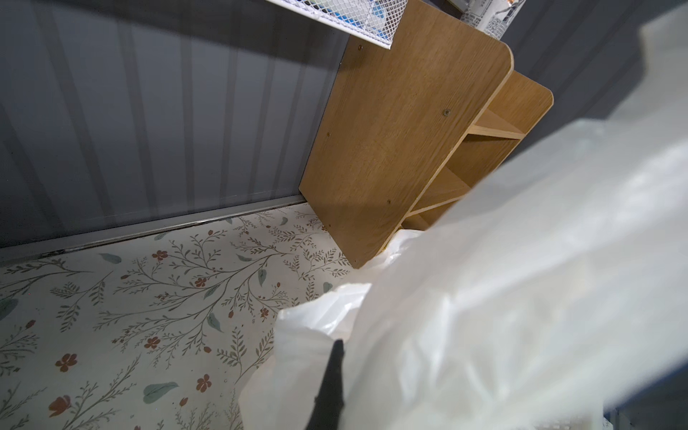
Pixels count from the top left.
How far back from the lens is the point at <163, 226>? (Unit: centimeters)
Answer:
Its depth is about 41.4 centimeters.
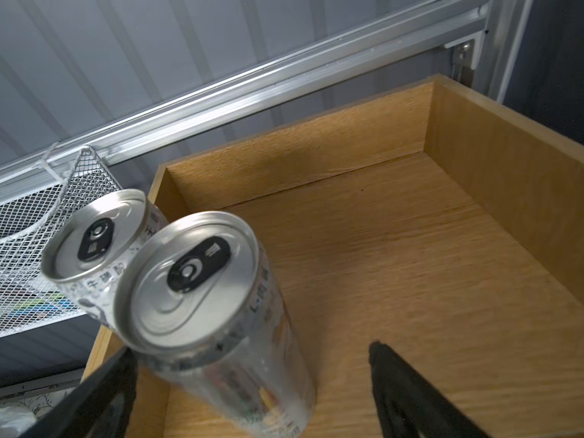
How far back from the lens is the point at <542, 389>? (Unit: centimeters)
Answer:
Its depth is about 17.1 centimeters.
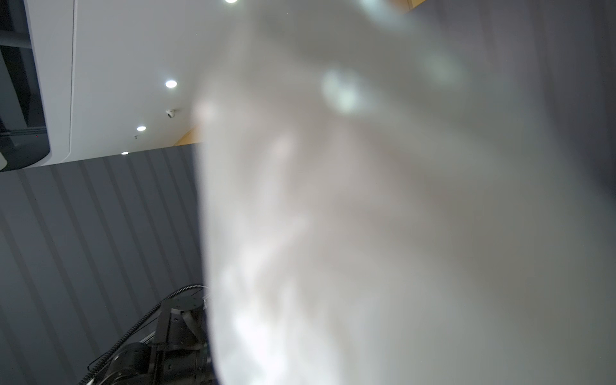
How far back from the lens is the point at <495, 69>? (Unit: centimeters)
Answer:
Its depth is about 38.5 centimeters.
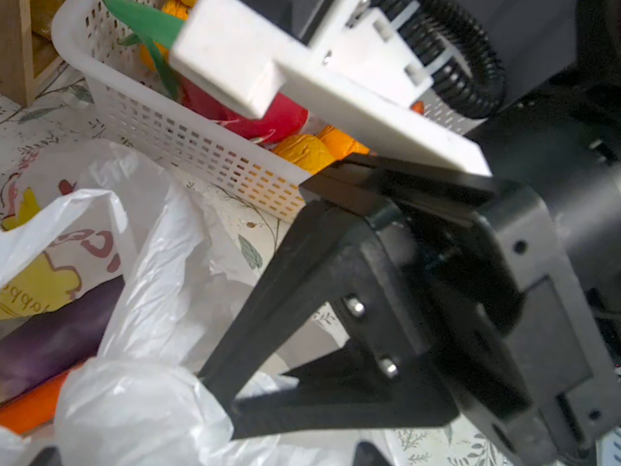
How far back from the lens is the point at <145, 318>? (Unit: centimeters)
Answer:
Its depth is about 14.4 centimeters.
